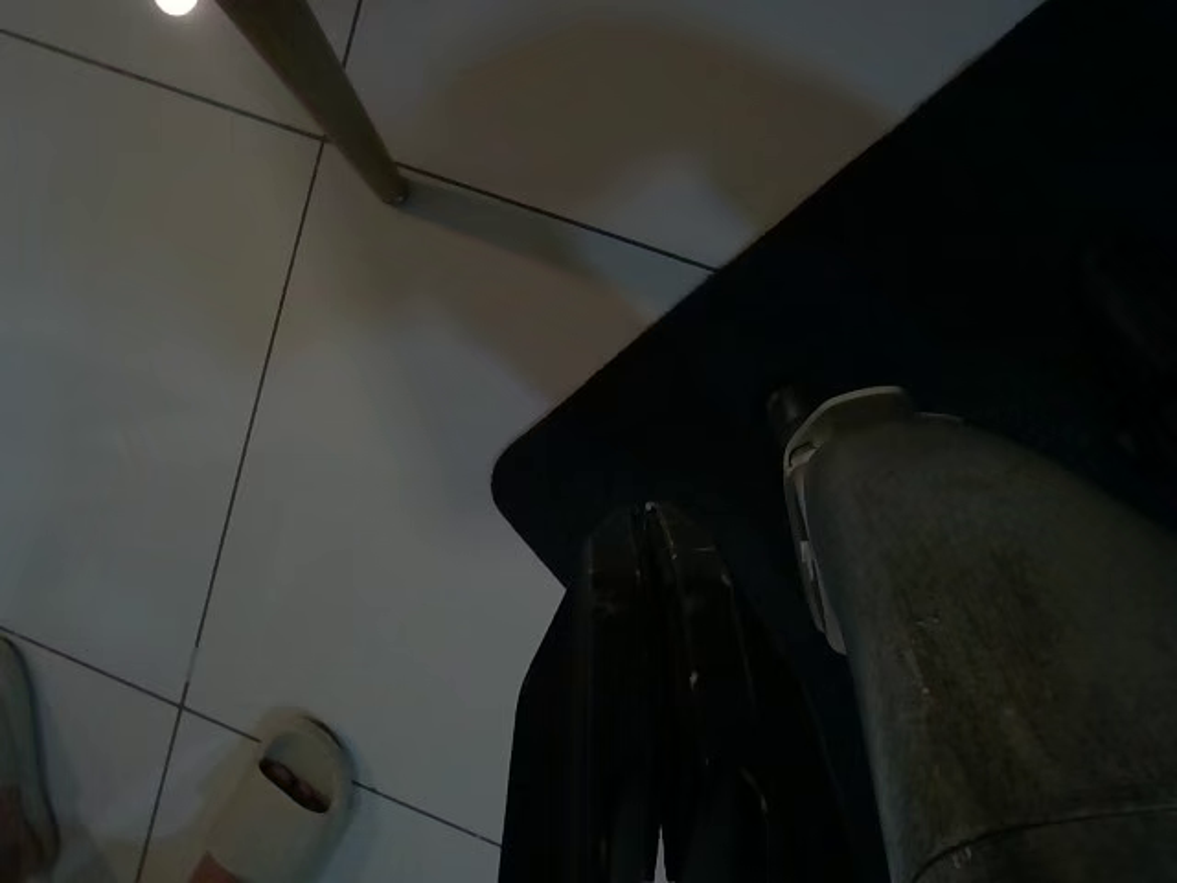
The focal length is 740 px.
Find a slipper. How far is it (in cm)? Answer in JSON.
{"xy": [267, 837], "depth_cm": 60.5}
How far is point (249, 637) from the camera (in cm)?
64.6
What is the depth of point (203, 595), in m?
0.644
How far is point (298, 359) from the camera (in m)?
0.607
